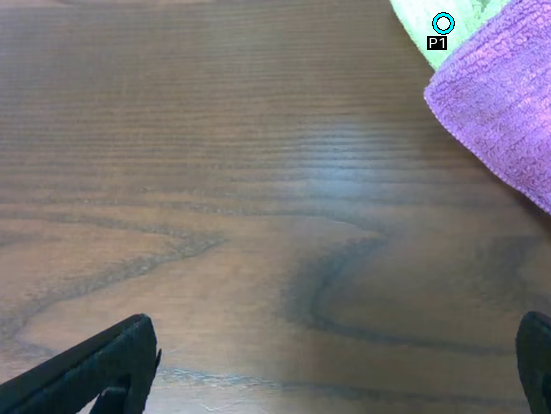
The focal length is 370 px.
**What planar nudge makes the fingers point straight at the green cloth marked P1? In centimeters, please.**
Right 6.3 centimetres; up 7.8 centimetres.

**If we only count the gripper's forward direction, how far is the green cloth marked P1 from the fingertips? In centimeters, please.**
16.3 centimetres.

